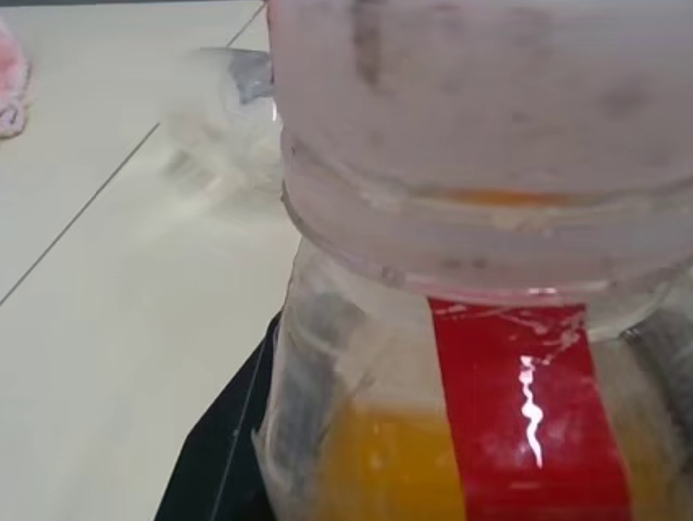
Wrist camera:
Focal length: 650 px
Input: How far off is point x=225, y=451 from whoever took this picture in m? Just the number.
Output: 0.067
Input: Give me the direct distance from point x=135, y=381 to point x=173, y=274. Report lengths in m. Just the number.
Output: 0.062
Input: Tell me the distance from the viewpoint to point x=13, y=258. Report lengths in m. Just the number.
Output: 0.325
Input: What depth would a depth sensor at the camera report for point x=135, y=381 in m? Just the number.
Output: 0.248
